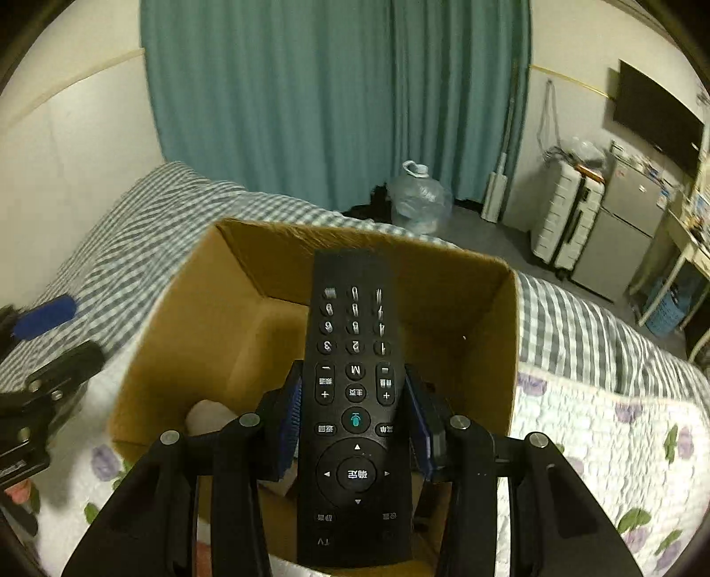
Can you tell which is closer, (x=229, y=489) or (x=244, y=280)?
(x=229, y=489)

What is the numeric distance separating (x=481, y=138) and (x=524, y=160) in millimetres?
332

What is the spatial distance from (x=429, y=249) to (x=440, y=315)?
7.2 centimetres

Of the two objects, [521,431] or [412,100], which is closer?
[521,431]

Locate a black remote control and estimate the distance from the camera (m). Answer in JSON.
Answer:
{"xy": [355, 400], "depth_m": 0.100}

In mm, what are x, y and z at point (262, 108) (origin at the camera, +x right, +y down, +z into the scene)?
(-383, -789, 891)

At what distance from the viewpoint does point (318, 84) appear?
40.18 inches

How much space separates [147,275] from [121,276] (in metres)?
0.056

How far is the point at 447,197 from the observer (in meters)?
1.416

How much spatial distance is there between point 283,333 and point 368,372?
0.536 feet

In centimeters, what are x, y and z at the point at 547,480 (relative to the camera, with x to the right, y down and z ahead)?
(5.1, 4.8, 4.6)

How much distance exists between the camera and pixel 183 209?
46.1cm

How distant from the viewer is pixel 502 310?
5.82 inches

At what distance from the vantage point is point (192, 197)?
50.7 centimetres

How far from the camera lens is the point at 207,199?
474 mm

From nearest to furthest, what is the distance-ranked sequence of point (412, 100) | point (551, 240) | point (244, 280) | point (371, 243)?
point (371, 243)
point (244, 280)
point (551, 240)
point (412, 100)

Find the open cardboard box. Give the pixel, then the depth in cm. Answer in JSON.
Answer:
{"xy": [186, 319], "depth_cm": 17.6}

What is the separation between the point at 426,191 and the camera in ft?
4.163

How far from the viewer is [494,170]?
5.095 ft
